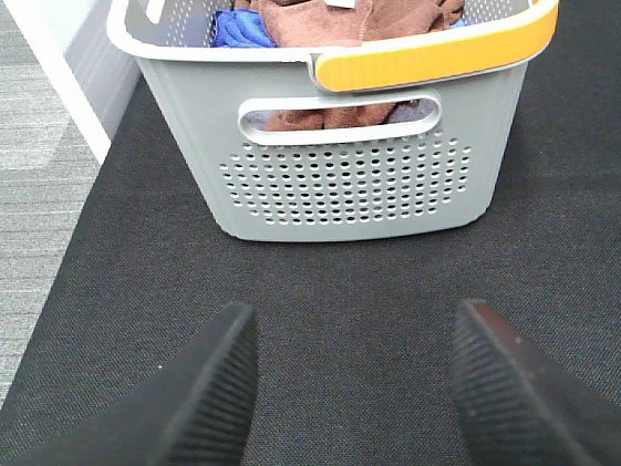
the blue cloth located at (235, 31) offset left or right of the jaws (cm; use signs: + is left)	10.1
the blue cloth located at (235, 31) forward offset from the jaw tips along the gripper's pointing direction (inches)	16.6
